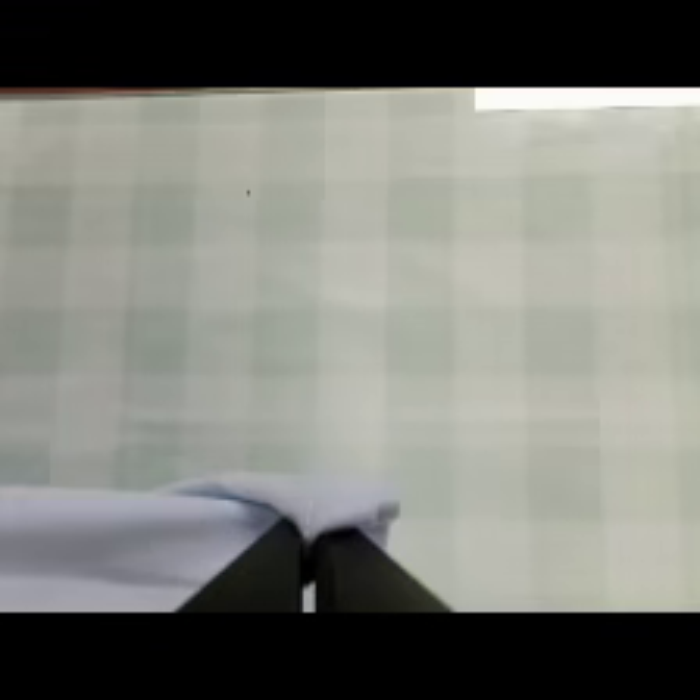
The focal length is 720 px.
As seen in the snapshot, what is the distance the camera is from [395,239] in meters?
0.433

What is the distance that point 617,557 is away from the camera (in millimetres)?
380

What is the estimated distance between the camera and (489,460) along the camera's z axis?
401 millimetres

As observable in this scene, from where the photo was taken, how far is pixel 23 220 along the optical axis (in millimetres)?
460

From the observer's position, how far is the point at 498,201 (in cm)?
43.1

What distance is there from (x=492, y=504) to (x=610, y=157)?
0.220 metres

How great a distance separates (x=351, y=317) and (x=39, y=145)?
23.6cm

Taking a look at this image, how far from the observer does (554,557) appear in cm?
38.4

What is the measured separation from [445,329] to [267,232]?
124mm

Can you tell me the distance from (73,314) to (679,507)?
366mm

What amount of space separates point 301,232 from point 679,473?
0.254m

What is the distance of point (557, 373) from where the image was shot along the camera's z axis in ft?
1.336

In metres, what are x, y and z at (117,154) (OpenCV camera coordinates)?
(-0.119, -0.151, 0.460)

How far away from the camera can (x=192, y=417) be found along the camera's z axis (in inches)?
16.72

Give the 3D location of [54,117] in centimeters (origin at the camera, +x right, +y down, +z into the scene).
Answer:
(-16.3, -17.9, 47.0)

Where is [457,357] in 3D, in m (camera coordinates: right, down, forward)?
(0.089, -0.019, 0.415)

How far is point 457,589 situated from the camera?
1.264 ft

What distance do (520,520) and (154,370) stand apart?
22.8 centimetres
